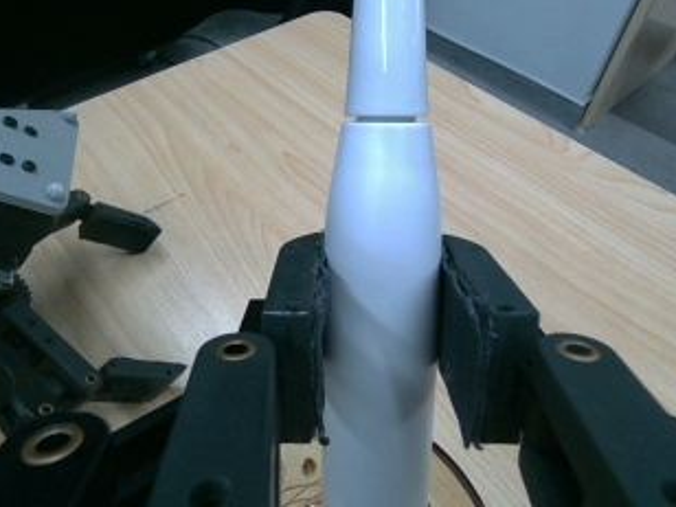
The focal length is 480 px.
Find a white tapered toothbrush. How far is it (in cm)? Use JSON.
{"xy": [382, 310], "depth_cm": 8.6}
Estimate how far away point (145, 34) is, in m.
1.493
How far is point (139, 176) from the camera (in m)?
0.342
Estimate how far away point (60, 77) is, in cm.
139.5
